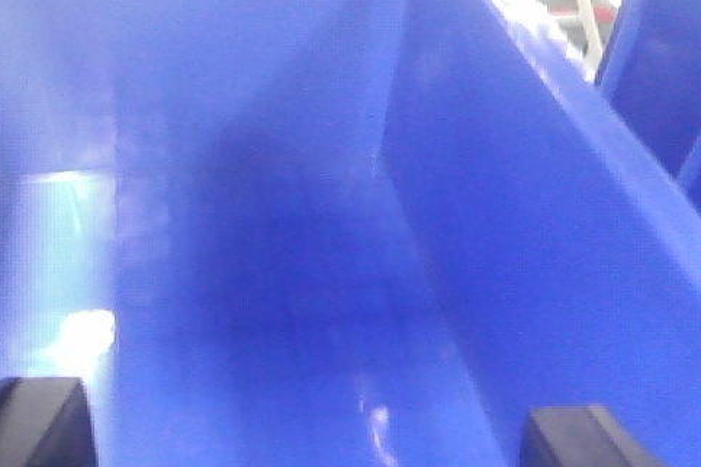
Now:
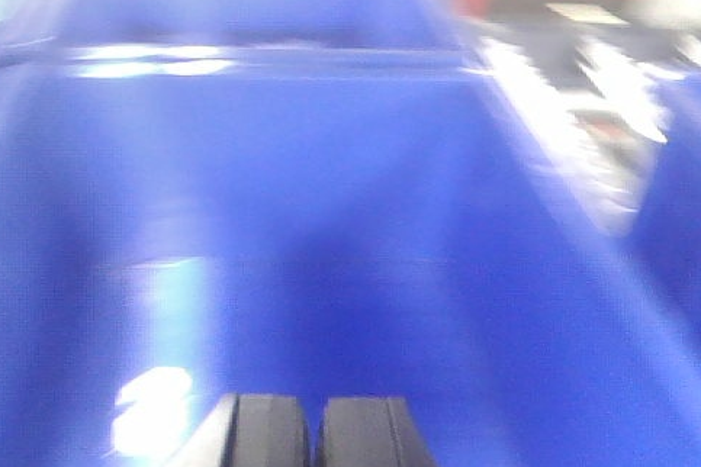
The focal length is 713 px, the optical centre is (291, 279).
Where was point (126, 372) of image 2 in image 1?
[2, 320]
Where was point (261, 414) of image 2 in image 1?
moved
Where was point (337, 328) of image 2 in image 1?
[263, 244]
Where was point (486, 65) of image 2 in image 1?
out of view
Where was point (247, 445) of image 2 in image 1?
moved
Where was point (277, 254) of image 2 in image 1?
[187, 160]
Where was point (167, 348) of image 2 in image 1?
[54, 286]
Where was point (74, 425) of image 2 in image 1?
out of view
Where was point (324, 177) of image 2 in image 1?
[232, 58]
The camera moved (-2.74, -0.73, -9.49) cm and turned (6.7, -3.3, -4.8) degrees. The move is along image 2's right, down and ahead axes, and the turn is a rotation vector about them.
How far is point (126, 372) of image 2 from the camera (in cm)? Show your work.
Same point in image 1: (2, 320)
Lens distortion: small
Without the rotation = (2, 320) rotated by (-6.7, 3.3, 4.8) degrees = (40, 380)
Disparity in x = 40 − 126 = -86 px
Pixels from centre = 40 − 291 = -251 px
Depth = (focal length × move right − pixels from centre × move ahead) ÷ disparity = (713 × (-2.74) − (-251) × (-9.49)) ÷ (-86) = (-1953.62 − 2381.99) ÷ (-86) = -4335.61 ÷ (-86) = 50.4 cm
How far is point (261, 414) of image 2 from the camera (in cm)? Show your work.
Same point in image 1: it moved, so can't triangulate
Estimated depth ≈ 11.5 cm
